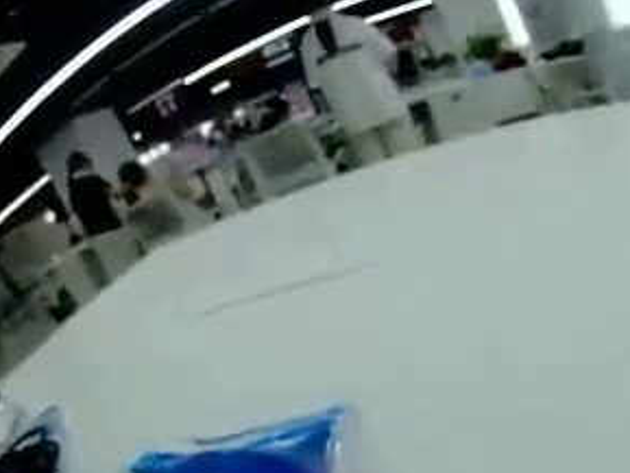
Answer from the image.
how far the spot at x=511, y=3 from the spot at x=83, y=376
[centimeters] approx 606.9 cm
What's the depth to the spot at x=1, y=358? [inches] About 150.7 in from the camera.
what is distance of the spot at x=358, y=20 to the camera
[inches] Depth: 102.1 in.
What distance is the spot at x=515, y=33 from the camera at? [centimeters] About 497.6 cm from the camera.
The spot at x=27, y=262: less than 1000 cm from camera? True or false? true
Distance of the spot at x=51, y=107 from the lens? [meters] Close to 4.588 m.
